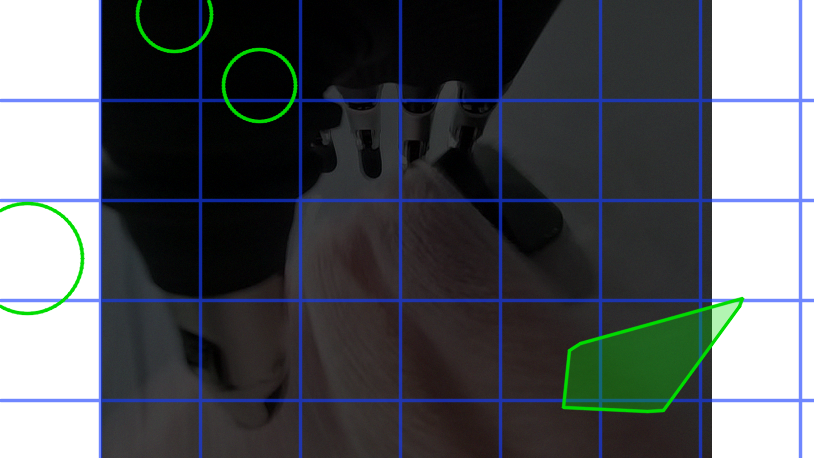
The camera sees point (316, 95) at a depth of 6 centimeters.
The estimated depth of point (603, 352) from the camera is 12 centimeters.
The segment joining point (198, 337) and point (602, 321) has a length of 14 centimeters.
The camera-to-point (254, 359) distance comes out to 7 centimeters.
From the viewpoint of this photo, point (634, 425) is 10 centimeters away.
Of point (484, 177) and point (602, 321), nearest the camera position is point (602, 321).
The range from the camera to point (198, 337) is 6 centimeters.
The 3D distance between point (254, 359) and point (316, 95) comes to 6 centimeters.
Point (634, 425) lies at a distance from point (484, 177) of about 11 centimeters.
